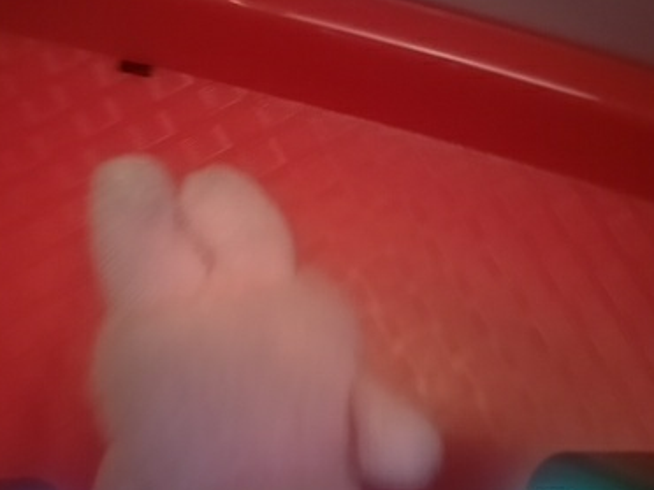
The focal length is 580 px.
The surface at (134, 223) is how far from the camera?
~8.2 cm

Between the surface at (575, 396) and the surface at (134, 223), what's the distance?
~8.6 cm

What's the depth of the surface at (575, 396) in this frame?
~11.0 cm

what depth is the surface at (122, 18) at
~11.4 cm

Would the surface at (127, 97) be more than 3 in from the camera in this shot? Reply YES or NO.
YES

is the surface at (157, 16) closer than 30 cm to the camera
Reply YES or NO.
YES

